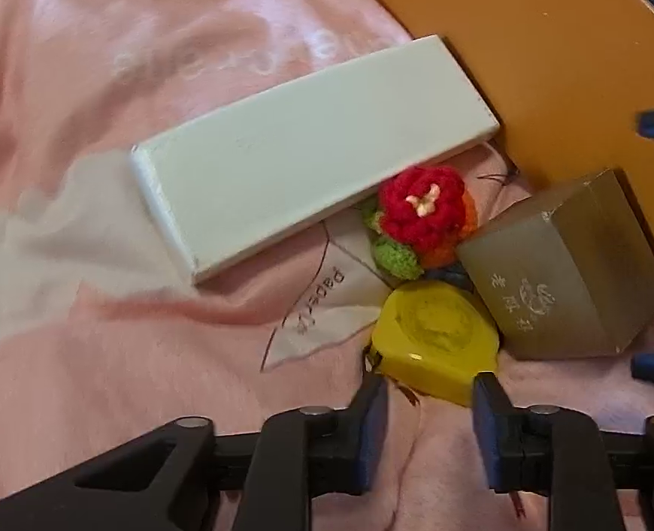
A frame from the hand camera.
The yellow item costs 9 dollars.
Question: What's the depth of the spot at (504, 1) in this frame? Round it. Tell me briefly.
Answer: I'd say 21 cm.

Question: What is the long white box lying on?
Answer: Pink and white fabric

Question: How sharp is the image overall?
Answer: The image is a little soft, but the main objects are still clear.

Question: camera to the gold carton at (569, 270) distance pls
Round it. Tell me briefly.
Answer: Estimated at 18 cm.

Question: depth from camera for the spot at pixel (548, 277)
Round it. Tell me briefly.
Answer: Around 19 cm.

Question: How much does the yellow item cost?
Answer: 9 dollars

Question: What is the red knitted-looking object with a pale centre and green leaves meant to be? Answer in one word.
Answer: Flower

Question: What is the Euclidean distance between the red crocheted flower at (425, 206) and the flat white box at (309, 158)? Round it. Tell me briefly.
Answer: Just about 5 cm.

